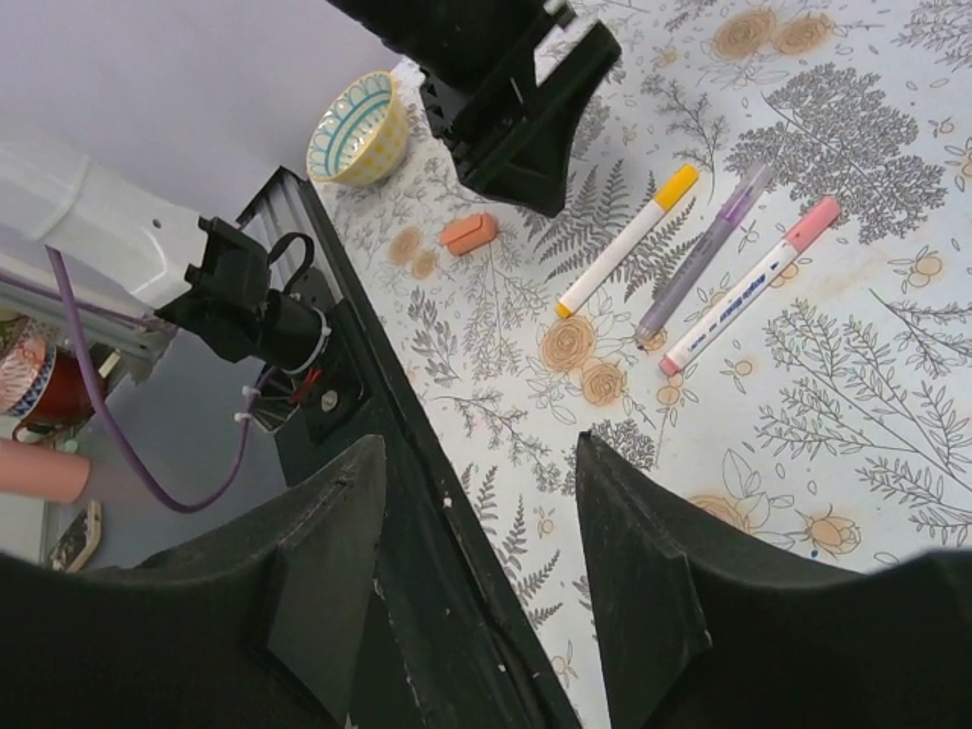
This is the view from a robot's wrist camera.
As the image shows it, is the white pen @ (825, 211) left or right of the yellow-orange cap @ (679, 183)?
right
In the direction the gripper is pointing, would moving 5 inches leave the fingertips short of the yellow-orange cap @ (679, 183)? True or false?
true
